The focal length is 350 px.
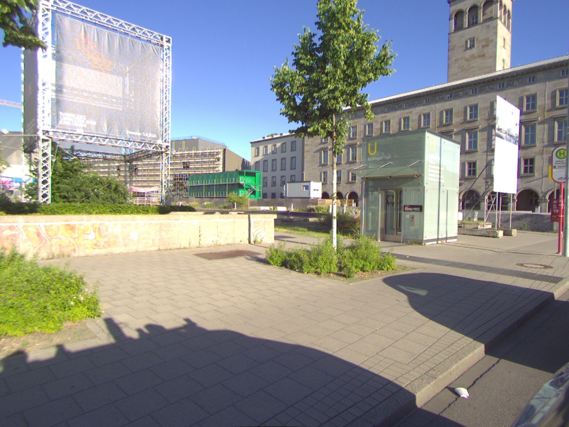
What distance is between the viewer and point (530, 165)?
53.8m

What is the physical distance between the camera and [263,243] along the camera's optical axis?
11.3m

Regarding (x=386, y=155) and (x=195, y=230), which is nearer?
(x=195, y=230)

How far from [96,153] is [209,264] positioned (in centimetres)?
1497

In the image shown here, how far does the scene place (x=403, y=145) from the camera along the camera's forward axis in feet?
46.1

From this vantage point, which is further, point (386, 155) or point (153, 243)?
point (386, 155)

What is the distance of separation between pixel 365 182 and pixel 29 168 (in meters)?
15.9

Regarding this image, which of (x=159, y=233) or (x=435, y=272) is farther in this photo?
(x=159, y=233)

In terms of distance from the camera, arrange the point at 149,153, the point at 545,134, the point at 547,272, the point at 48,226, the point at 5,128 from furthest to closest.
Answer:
the point at 545,134 > the point at 149,153 > the point at 5,128 > the point at 547,272 > the point at 48,226

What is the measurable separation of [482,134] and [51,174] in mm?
56055

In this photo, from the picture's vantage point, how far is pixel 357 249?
311 inches

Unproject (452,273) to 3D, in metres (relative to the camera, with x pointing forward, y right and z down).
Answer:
(7.75, 3.60, 1.24)

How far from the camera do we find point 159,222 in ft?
30.6

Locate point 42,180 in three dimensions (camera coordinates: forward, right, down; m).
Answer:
(14.35, -10.12, -1.32)

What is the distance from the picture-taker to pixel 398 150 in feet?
46.6

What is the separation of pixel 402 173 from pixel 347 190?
57.0m

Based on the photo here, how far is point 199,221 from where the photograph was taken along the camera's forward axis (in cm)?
1016

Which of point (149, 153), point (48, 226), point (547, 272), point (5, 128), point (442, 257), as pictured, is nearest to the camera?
point (48, 226)

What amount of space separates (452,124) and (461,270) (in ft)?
180

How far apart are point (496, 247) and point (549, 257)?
2.44 metres

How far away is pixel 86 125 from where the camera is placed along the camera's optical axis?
13887 millimetres

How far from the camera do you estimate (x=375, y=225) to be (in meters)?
15.0

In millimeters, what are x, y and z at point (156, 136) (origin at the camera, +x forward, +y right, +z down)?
(15856, -5840, -3394)
